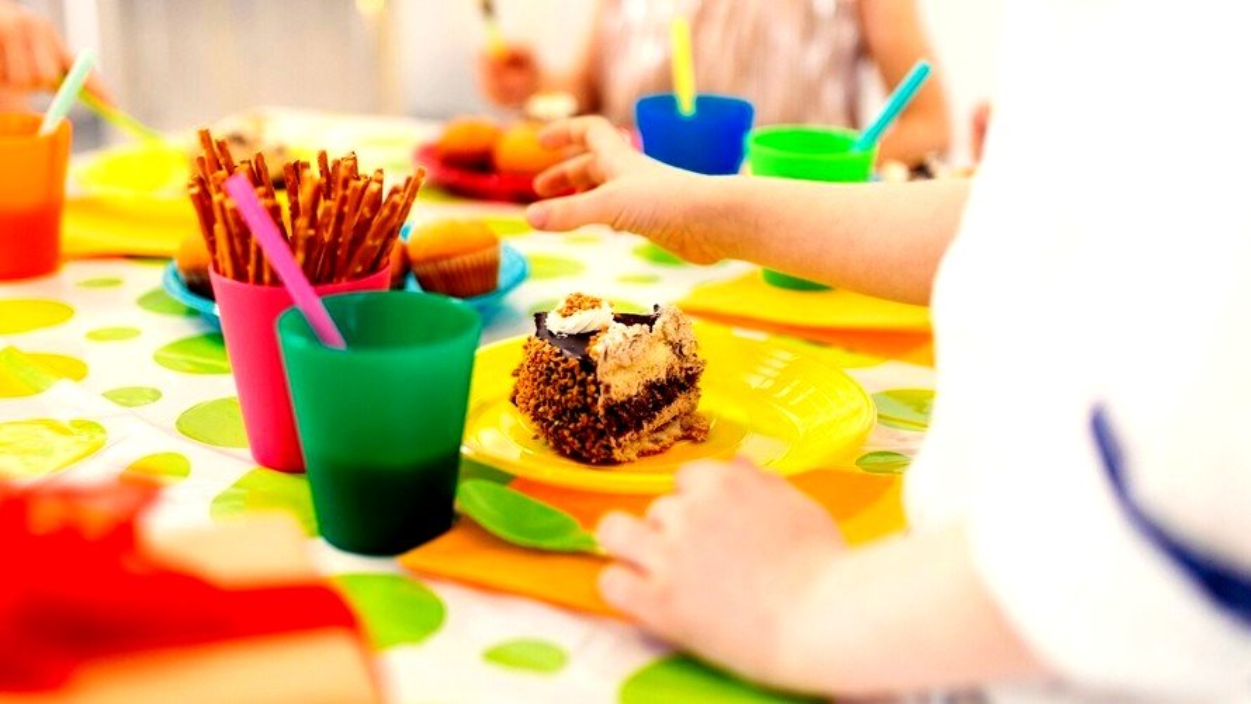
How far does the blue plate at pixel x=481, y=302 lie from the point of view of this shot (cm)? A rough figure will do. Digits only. 101
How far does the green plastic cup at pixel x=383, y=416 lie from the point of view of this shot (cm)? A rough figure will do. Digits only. 71
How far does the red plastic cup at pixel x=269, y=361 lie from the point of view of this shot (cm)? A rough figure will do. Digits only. 80
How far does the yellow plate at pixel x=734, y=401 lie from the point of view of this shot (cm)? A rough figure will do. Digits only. 90
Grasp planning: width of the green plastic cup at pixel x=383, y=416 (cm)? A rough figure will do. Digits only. 7
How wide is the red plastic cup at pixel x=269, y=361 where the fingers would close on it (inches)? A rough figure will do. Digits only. 3
